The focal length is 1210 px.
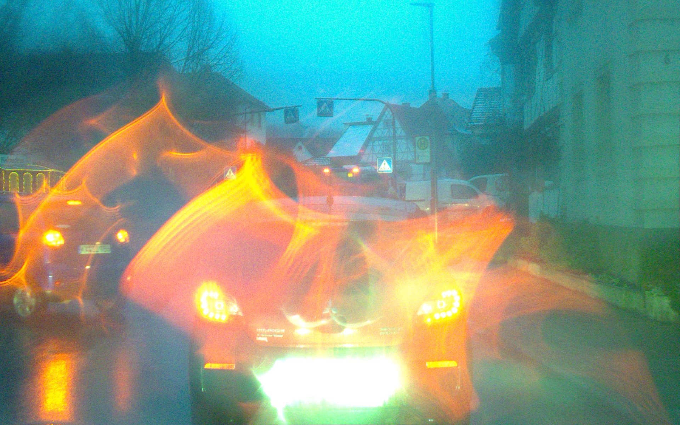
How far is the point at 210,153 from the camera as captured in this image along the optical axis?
7021cm

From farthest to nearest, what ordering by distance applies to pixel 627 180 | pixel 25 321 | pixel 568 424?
1. pixel 627 180
2. pixel 25 321
3. pixel 568 424

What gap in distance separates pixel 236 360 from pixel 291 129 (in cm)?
6451

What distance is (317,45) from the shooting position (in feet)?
21.0

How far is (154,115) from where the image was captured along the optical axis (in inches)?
1774

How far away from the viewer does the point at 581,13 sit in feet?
64.8

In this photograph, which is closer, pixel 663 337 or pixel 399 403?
pixel 399 403

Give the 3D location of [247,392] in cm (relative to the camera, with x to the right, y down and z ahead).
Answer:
(-48, 96, 635)

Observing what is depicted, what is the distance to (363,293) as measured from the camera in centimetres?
639

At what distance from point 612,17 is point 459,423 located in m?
11.7

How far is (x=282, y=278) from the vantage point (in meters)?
6.44

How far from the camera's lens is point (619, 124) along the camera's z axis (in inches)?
690

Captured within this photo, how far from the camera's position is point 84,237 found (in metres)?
14.0

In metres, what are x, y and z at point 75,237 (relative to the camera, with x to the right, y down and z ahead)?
(-3.02, 0.33, 13.97)

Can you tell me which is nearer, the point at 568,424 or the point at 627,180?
the point at 568,424

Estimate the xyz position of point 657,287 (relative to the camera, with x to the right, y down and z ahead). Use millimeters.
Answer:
(3506, 861, 13325)

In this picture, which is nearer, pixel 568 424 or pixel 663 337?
pixel 568 424

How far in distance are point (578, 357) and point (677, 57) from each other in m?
5.19

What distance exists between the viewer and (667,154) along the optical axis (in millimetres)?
14417

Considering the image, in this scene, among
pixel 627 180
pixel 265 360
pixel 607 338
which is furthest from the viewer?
pixel 627 180

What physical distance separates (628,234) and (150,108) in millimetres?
30212

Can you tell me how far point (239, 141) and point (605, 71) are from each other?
175ft

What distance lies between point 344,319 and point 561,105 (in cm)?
1938
